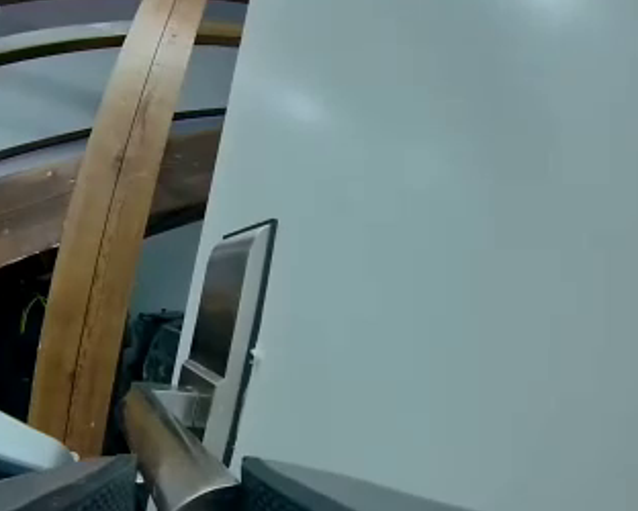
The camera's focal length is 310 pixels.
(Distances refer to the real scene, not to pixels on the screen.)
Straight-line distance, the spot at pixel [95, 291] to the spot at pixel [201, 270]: 0.346 metres.
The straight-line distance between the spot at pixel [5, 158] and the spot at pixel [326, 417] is 2.287 metres.
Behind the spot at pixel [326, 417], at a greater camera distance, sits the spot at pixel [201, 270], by 0.145 metres.
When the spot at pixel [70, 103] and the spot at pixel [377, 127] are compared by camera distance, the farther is the spot at pixel [70, 103].
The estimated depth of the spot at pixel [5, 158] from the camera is 1.252 metres.
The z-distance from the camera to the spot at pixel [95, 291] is 0.455 metres.
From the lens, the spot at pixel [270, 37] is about 0.298 metres away.
